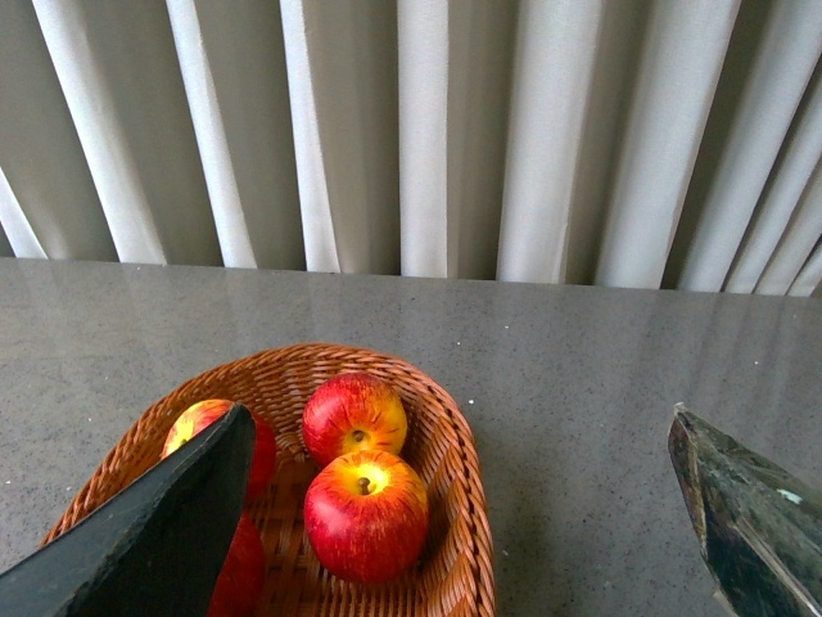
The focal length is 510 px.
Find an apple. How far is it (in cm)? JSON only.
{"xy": [366, 500], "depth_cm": 27.4}
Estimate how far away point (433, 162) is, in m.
0.601
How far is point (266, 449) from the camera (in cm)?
34.3
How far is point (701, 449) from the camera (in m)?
0.087
